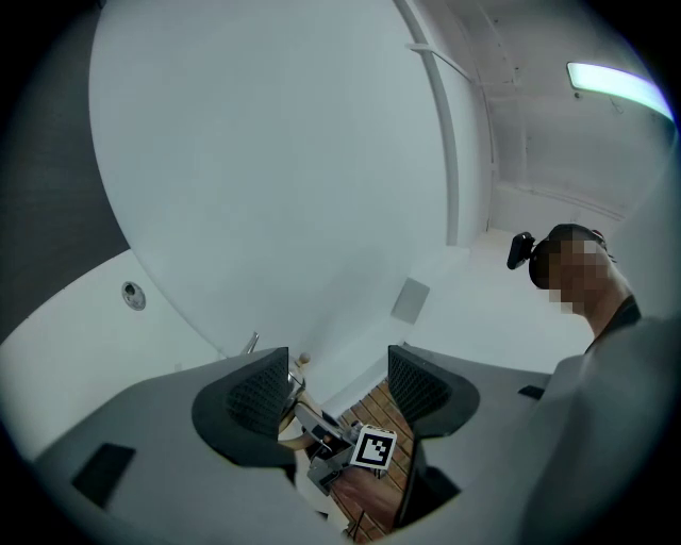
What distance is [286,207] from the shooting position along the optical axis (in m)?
0.404

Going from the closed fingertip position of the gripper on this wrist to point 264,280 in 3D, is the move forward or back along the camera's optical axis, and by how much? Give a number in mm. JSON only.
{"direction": "forward", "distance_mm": 325}

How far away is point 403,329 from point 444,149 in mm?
1026

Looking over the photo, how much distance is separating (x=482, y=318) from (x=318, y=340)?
869 millimetres

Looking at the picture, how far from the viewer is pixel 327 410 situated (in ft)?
1.940

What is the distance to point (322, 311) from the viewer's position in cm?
58.9

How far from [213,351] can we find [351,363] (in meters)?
0.561

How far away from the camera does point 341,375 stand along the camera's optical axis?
643mm

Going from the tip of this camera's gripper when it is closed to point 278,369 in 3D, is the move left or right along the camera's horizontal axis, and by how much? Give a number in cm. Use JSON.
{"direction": "left", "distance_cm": 4.2}

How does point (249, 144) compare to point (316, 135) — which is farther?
point (316, 135)

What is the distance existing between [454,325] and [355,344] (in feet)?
1.771

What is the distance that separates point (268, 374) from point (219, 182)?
42.0 centimetres

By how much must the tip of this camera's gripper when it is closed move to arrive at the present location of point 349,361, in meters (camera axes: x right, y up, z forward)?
(0.038, -0.375, 0.580)

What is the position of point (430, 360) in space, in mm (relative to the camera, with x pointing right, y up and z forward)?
(42, -42, 63)

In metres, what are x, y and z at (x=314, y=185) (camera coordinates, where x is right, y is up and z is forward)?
(-0.072, 0.240, 0.423)

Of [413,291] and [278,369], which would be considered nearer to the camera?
[278,369]

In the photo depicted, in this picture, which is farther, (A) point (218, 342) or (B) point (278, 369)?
(A) point (218, 342)

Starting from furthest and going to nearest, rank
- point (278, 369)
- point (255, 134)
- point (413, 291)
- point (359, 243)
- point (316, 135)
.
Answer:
1. point (413, 291)
2. point (359, 243)
3. point (316, 135)
4. point (255, 134)
5. point (278, 369)

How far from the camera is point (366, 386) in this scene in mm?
697

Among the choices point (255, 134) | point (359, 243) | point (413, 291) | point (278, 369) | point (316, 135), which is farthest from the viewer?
point (413, 291)

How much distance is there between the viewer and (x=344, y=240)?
0.538 metres

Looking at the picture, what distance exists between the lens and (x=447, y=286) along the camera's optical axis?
2.780 feet

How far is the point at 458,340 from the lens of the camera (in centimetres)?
65.5

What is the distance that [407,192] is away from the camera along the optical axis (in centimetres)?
63.0

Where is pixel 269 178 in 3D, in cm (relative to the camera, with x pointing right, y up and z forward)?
(-17.7, 23.2, 35.5)

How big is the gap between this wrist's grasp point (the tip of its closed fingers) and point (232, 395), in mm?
82

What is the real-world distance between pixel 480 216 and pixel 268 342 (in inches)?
71.34
